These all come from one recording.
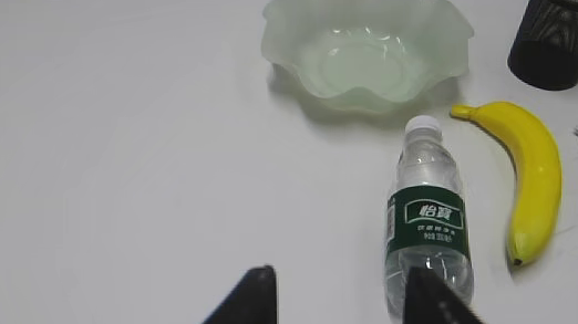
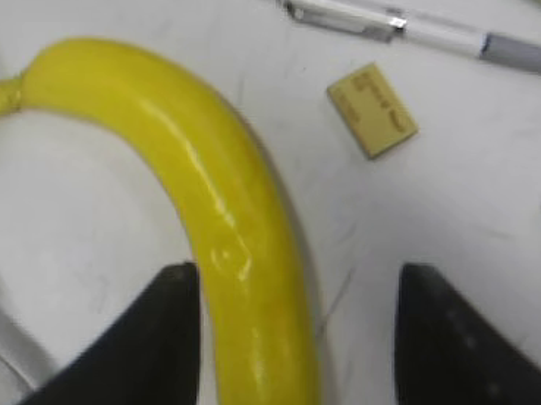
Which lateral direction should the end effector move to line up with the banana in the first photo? Right.
